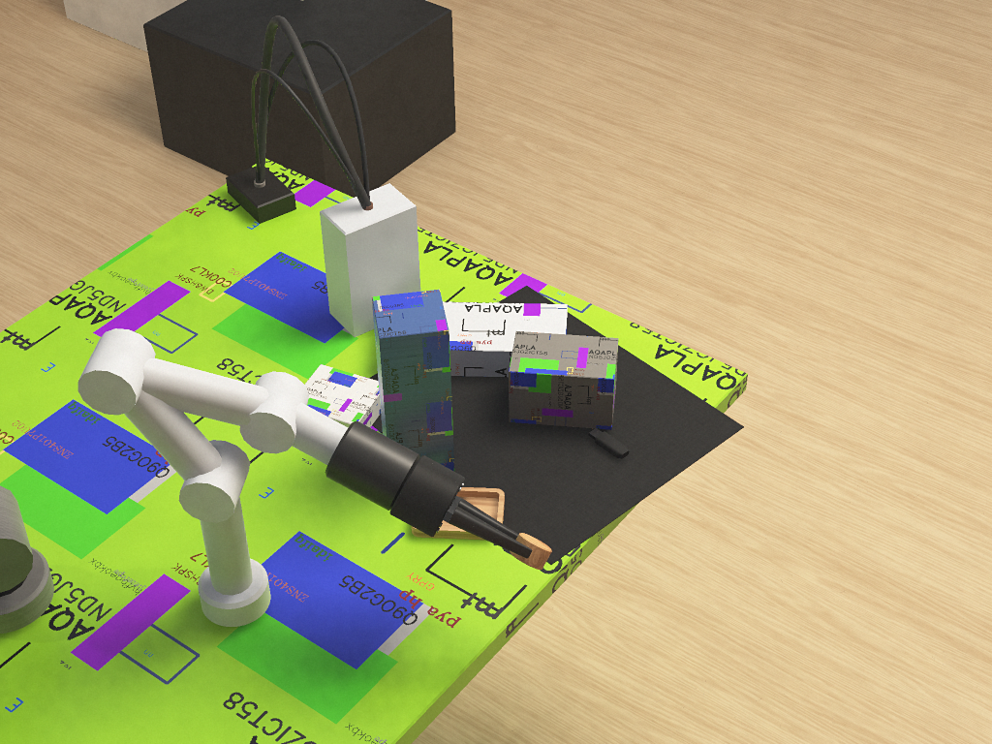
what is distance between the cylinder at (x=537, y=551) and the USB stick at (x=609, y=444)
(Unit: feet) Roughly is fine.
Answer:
About 1 ft.
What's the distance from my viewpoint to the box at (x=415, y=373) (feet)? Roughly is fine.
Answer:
6 ft from the camera.
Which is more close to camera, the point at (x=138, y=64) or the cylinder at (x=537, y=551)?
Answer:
Closer: the cylinder at (x=537, y=551)
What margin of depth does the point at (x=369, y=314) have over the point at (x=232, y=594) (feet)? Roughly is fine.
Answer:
Depth difference is 1 ft.
